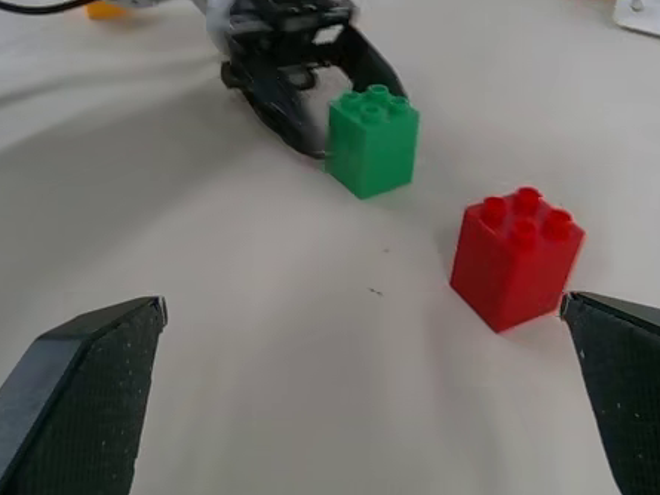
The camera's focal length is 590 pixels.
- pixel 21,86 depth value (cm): 38.9
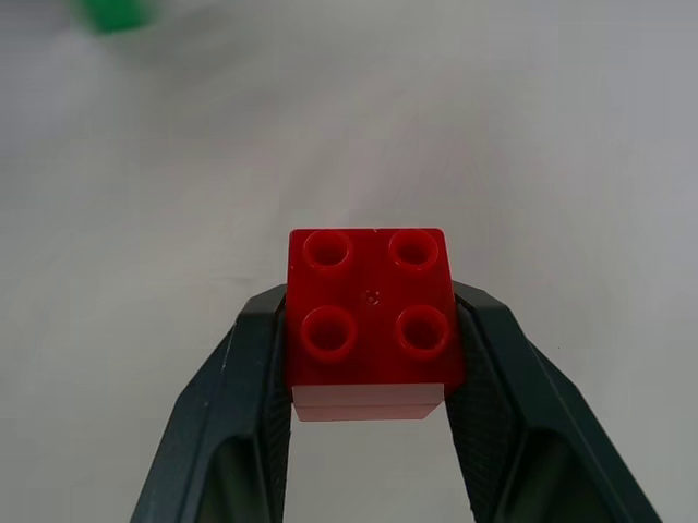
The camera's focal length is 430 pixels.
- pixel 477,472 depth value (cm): 7.0
